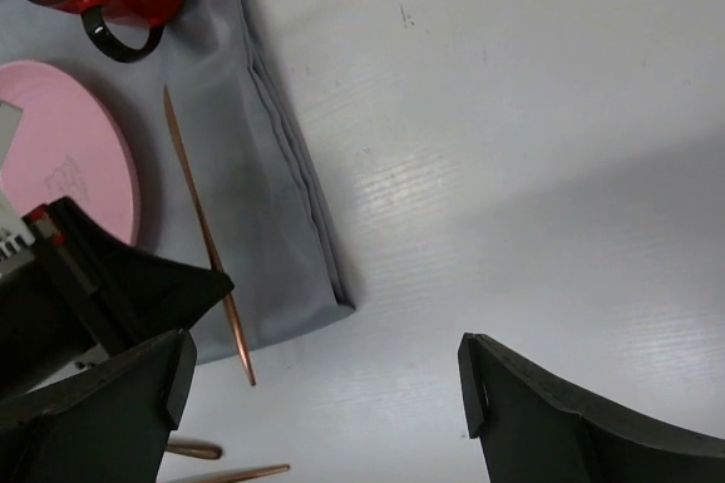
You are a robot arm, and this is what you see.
Vertical direction in the photo, the cloth @ <250, 161> to the mug @ <149, 4>: up.
Best lateral move for the gripper to line up with the mug @ <149, 4>: left.
Compared with the jaws, the cloth @ <250, 161> is further to the left in the image.
